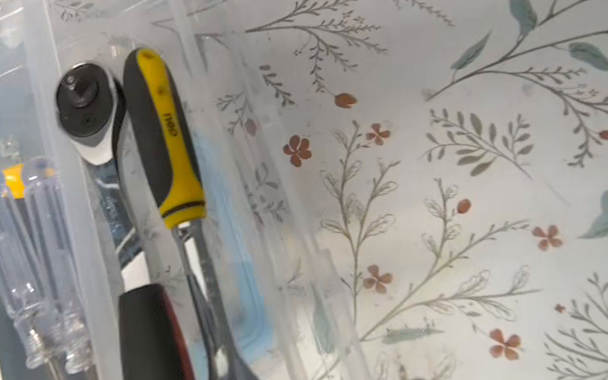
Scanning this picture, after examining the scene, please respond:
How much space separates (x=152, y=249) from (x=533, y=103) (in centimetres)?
22.0

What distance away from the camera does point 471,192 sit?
0.865 feet

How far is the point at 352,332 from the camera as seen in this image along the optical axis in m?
0.25

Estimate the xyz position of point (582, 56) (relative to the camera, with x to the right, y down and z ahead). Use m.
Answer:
(0.141, -0.068, 0.274)

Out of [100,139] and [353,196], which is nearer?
[100,139]

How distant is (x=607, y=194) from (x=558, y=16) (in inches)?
3.62

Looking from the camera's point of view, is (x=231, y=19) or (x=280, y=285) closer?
(x=280, y=285)

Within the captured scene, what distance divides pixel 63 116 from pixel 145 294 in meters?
0.07

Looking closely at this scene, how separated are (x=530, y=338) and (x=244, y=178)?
15.9 cm

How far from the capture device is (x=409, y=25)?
0.28 metres

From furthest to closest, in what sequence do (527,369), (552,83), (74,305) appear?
(552,83) → (527,369) → (74,305)

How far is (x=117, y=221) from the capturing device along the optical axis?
0.14 metres

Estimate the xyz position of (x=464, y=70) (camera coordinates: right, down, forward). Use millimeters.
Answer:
(86, -64, 274)

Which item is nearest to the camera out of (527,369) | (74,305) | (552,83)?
(74,305)

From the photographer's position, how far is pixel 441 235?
0.26m

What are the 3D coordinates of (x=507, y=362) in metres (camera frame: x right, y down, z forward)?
(0.093, 0.077, 0.251)

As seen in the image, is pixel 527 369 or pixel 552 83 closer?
pixel 527 369

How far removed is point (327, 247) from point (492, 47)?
140 mm

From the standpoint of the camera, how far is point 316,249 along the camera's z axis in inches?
10.24

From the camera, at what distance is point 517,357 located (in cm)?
25.1

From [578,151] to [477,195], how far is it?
5.2 centimetres

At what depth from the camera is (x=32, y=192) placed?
148 mm

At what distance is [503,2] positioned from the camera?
0.28 m
